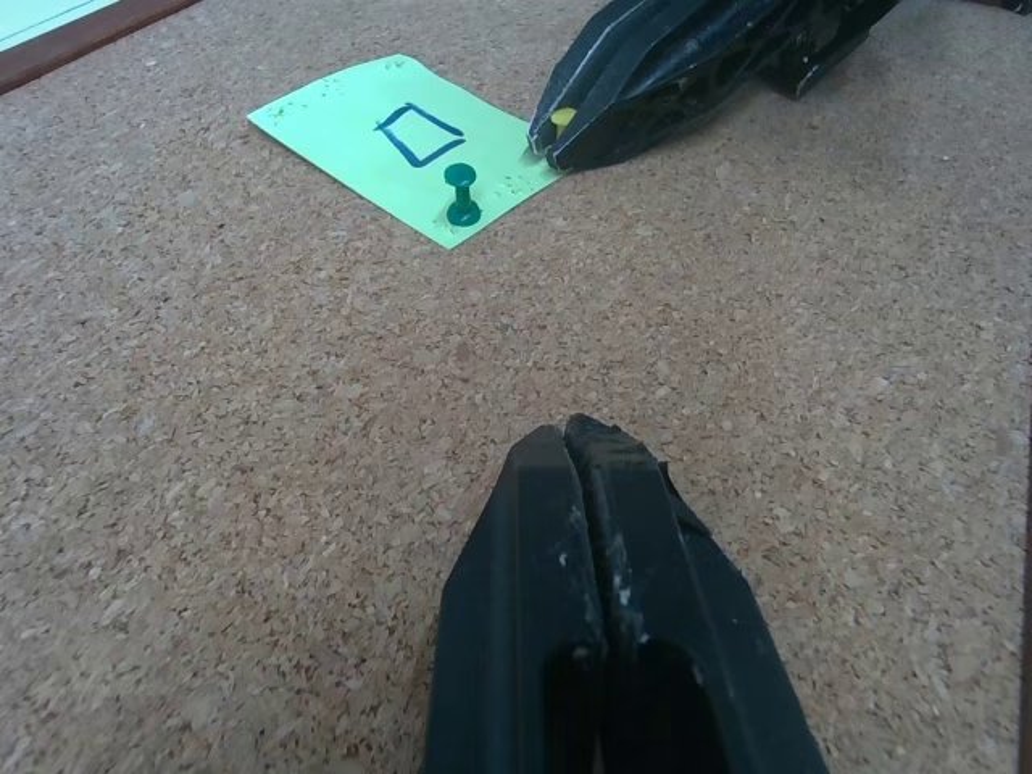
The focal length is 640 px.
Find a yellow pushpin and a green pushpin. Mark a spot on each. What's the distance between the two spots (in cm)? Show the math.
Yellow pushpin: pixel (560, 120), depth ≈ 15.1 cm
Green pushpin: pixel (463, 213), depth ≈ 14.5 cm
Offset across the image ≈ 3.3 cm
Depth offset = 15.1 − 14.5 = 0.6 cm
Straight-line distance = √(offset across the image² + depth offset²) = √(3.3² + 0.6²) = 3.4 cm
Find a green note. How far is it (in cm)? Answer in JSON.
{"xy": [381, 124], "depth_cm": 16.8}
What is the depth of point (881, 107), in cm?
17.7
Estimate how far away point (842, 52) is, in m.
0.173
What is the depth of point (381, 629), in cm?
9.0
